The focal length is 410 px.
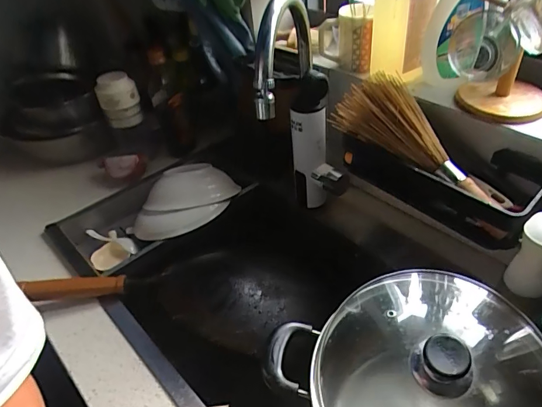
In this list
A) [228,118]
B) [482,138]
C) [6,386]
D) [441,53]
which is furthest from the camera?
[228,118]

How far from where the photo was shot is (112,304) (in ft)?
2.231

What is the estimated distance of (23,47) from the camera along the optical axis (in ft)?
3.074

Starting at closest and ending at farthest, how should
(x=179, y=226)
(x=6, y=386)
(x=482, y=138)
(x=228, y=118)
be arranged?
1. (x=6, y=386)
2. (x=482, y=138)
3. (x=179, y=226)
4. (x=228, y=118)

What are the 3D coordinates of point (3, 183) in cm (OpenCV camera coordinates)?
(-59.2, -4.5, 95.8)

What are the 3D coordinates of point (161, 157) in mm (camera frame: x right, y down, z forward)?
(-270, -116, 1037)

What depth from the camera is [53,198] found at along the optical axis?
2.947 ft

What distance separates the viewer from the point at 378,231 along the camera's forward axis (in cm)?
76.2

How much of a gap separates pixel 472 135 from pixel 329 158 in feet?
0.773

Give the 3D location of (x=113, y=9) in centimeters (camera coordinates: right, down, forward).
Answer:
(-33.7, -41.9, 90.7)

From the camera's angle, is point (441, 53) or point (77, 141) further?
point (77, 141)

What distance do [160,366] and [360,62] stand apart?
580 mm

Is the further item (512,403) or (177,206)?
(177,206)

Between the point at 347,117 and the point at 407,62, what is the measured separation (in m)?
0.222

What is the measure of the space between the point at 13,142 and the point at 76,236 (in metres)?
0.315

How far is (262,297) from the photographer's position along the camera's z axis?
58.3cm

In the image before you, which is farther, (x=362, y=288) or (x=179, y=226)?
(x=179, y=226)

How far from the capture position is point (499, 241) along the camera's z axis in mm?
513

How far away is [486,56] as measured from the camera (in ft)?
2.083

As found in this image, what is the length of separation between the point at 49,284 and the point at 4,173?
0.451 metres

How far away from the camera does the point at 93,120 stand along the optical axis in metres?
0.980

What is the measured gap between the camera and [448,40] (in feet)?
1.969

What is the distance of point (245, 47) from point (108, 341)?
623 mm
